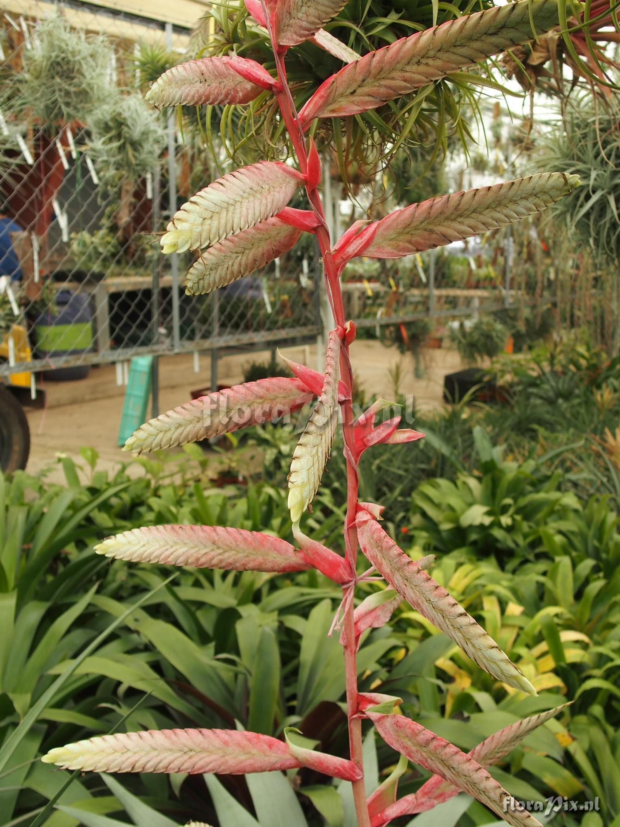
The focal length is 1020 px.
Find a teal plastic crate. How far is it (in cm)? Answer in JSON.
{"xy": [135, 396], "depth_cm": 462.9}
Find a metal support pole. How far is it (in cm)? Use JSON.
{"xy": [172, 204], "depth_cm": 362.5}
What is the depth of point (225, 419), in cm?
156.6
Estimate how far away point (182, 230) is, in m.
1.467
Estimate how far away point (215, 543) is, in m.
1.594
